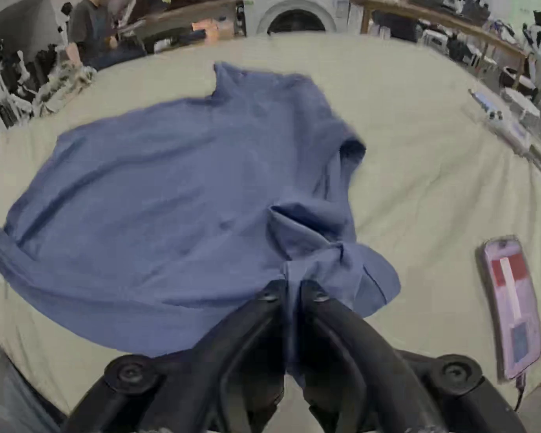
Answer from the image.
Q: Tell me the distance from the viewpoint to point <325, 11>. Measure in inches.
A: Estimated at 32.1 in.
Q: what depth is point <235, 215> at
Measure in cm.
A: The camera is 22.2 cm from point <235, 215>.
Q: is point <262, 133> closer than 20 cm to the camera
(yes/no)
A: No.
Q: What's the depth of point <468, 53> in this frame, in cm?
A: I'd say 181.3 cm.
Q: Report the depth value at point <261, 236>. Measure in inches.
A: The camera is 8.2 in from point <261, 236>.
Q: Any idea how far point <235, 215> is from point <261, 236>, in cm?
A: It comes to 3.5 cm.
